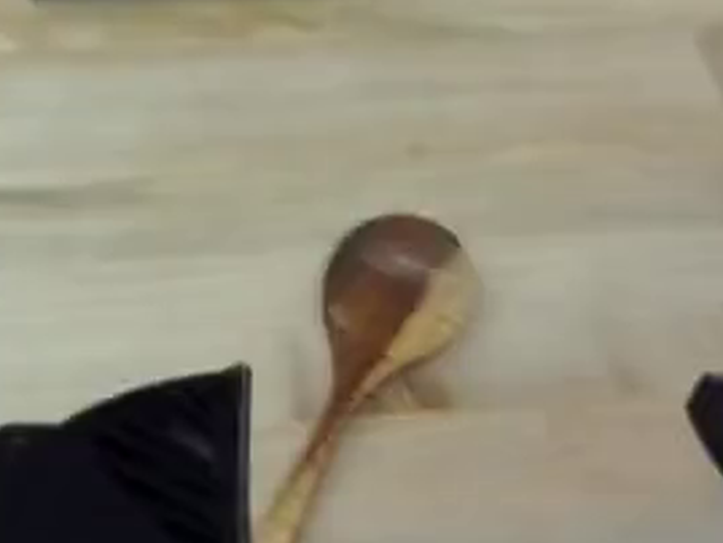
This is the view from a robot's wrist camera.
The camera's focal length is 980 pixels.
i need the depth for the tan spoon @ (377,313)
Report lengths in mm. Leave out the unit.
463
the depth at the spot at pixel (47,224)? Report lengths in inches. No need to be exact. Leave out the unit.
19
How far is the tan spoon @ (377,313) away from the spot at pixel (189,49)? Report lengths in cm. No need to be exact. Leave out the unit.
20
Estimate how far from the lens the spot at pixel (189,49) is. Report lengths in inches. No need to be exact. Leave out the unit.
21
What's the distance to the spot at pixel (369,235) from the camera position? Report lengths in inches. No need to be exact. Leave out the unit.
19
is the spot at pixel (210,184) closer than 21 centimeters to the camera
No.
